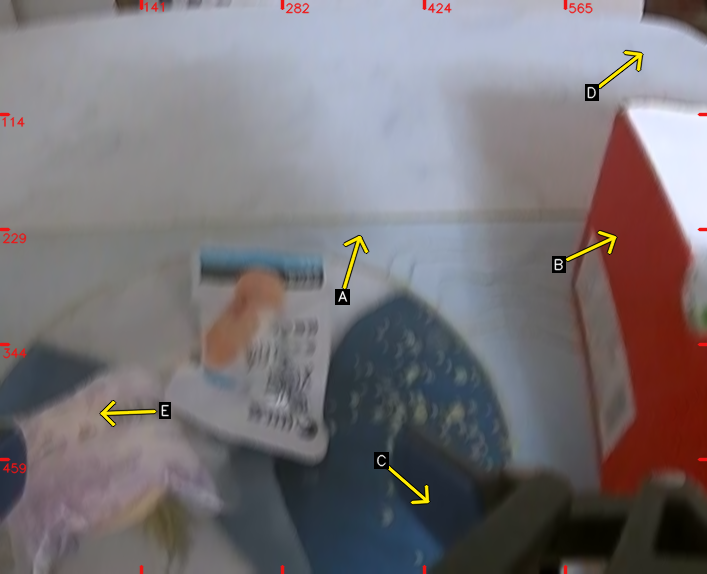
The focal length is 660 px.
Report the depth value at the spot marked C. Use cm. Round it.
11 centimeters.
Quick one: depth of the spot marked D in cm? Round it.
49 centimeters.
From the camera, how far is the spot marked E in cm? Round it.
23 centimeters.
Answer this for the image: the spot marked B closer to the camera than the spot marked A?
Yes.
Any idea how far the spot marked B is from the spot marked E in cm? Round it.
21 centimeters.
